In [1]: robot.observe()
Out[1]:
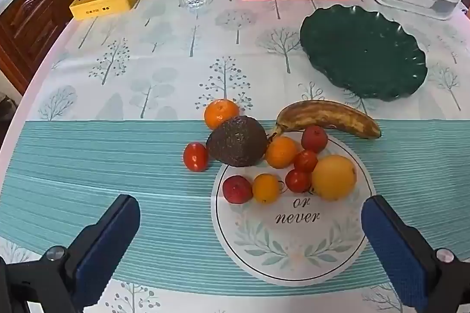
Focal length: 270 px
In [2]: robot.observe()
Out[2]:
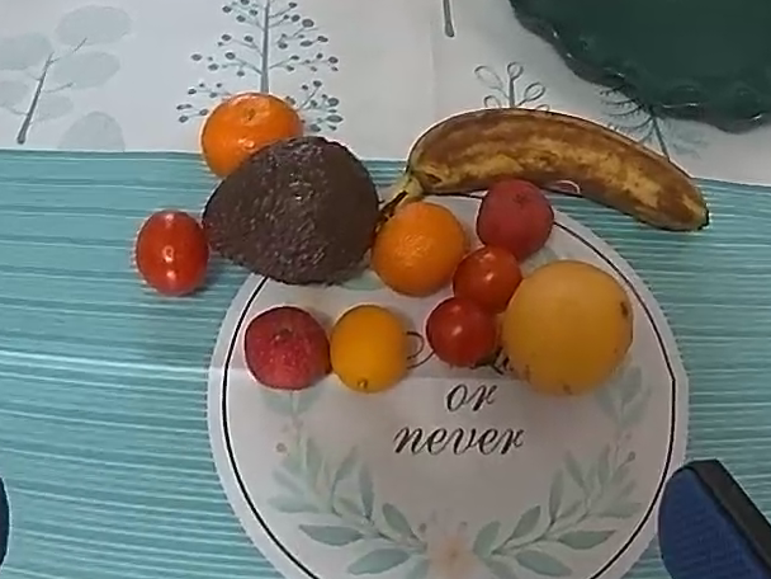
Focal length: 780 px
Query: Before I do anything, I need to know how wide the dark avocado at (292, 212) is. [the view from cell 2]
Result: The width across the dark avocado at (292, 212) works out to 0.067 metres.
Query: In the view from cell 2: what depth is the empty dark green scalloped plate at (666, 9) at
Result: By my estimate, the empty dark green scalloped plate at (666, 9) is 0.429 metres from the camera.
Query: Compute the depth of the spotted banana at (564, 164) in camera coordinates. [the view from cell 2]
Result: The spotted banana at (564, 164) sits 0.344 metres from the camera.
